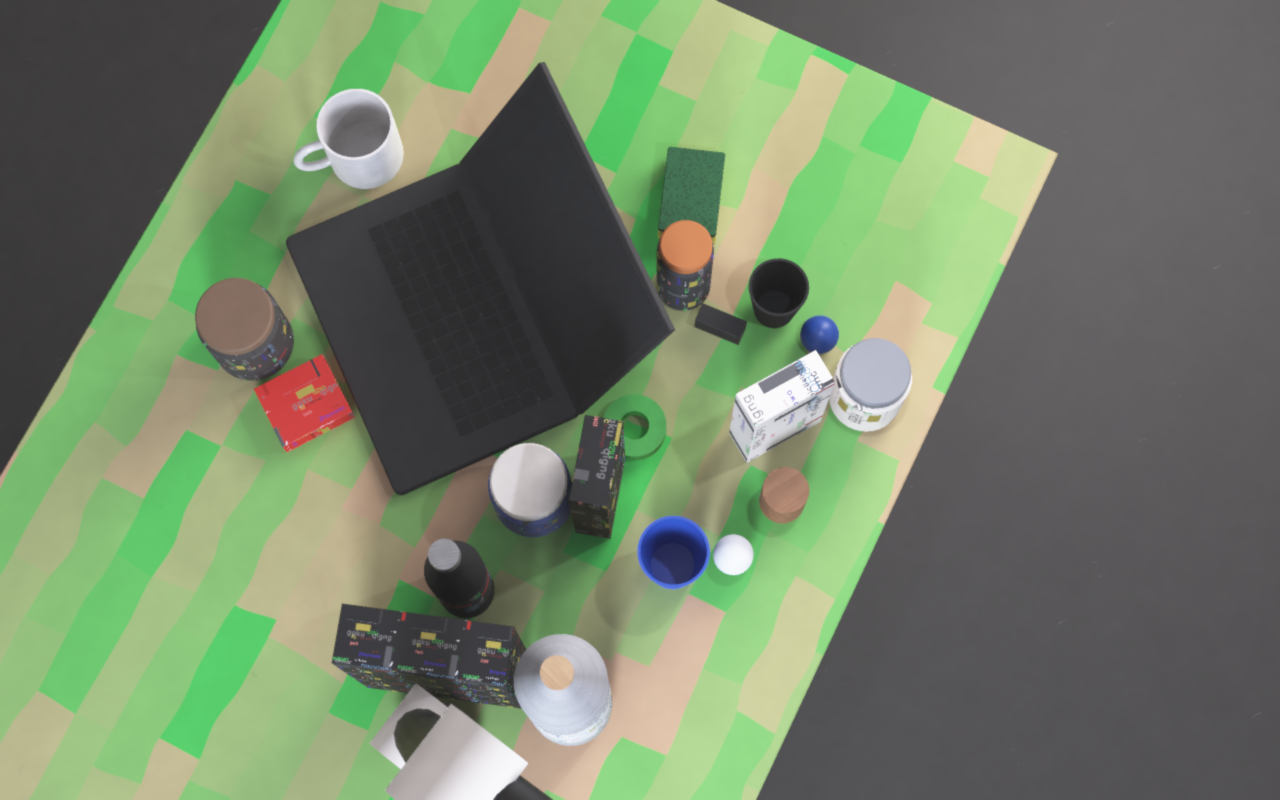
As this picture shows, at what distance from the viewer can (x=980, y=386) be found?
111.73 inches

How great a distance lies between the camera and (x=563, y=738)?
185.2cm

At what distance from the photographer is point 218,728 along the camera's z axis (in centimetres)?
196.1

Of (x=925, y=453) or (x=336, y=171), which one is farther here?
(x=925, y=453)

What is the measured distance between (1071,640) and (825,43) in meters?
1.015

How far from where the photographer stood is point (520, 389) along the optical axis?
2.038 metres

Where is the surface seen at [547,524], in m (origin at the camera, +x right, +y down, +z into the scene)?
(-0.097, 0.131, 1.954)

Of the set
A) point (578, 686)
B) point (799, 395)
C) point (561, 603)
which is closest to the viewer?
point (578, 686)

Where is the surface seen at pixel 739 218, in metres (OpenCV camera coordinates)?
(0.112, -0.205, 2.100)

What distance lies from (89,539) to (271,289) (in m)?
0.337

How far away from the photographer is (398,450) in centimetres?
202.3

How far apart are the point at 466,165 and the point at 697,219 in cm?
26.9

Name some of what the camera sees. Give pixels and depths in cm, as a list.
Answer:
- bottle [564,689]: 167.8 cm
- box [597,476]: 184.7 cm

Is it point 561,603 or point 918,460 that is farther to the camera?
point 918,460

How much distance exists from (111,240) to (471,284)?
1.057 meters

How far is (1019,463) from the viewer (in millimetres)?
2808

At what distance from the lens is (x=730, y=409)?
6.709 ft

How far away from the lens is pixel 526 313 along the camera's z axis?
2061 mm
